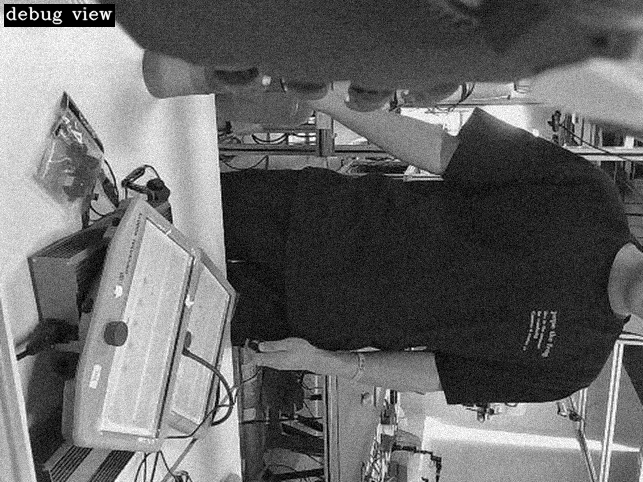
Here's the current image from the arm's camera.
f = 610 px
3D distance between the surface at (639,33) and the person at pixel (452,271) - 1026 mm
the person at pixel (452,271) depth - 1086 mm
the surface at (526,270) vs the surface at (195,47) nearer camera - the surface at (195,47)
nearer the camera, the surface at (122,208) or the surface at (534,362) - the surface at (122,208)
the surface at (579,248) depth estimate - 1059 mm
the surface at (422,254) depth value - 1096 mm
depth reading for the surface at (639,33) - 82 mm
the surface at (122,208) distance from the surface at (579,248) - 756 mm
